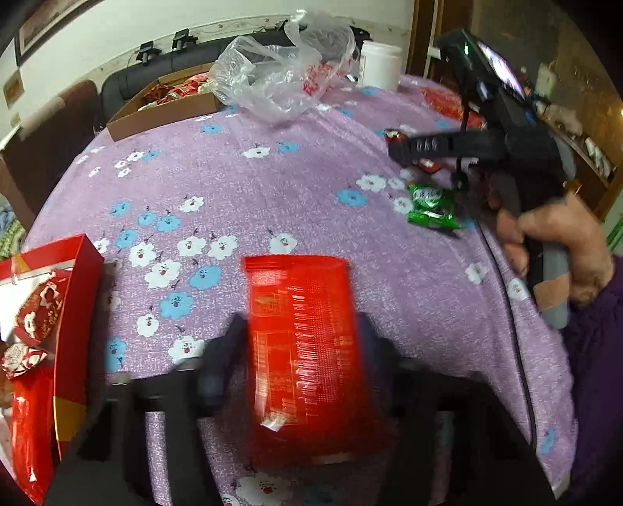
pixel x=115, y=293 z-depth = 0.130 m
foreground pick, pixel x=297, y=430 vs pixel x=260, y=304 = pixel x=297, y=430
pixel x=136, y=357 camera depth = 0.107 m
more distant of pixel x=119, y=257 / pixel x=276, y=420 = pixel x=119, y=257
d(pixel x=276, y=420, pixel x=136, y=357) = 0.089 m
